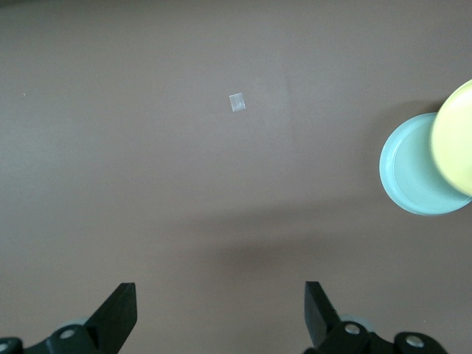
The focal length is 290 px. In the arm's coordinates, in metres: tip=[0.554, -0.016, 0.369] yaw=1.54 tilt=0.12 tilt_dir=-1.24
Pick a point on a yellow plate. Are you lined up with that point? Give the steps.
Yellow plate: pixel (459, 136)
Going straight down, the gripper lands at: (255, 187)
Gap right in the image ≈ 0.287 m
Gap up in the image ≈ 0.087 m
Image right, in the arm's axes = (cos(yaw), sin(yaw)) = (cos(1.54), sin(1.54)) = (0.031, 1.000)
Image up, in the arm's axes = (-sin(yaw), cos(yaw)) = (-1.000, 0.031)
Move = gap right × image right + gap up × image up = 0.287 × (0.031, 1.000) + 0.087 × (-1.000, 0.031) = (-0.078, 0.290) m
Goal = tip + move = (0.554, -0.016) + (-0.078, 0.290) = (0.476, 0.274) m
Distance to move = √((-0.078)² + 0.290²) = 0.300 m
Lined up (within 0.02 m)? 0.300 ≥ 0.02, so no
